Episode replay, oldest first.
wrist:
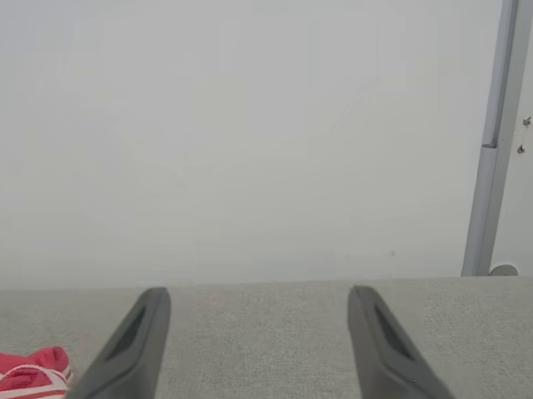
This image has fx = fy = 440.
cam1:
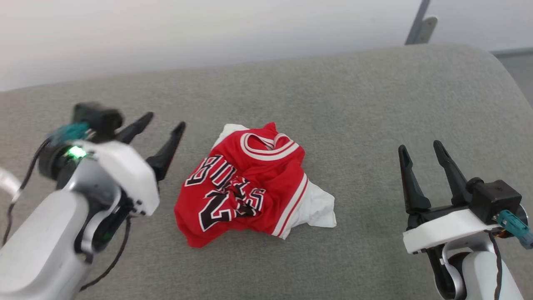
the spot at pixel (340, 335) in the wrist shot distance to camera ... 37.4 cm
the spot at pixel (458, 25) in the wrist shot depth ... 54.0 cm
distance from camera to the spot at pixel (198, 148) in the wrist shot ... 58.6 cm
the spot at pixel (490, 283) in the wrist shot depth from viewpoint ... 45.7 cm
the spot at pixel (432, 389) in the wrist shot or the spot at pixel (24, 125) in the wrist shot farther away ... the spot at pixel (24, 125) in the wrist shot
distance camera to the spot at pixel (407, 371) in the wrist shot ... 7.9 cm
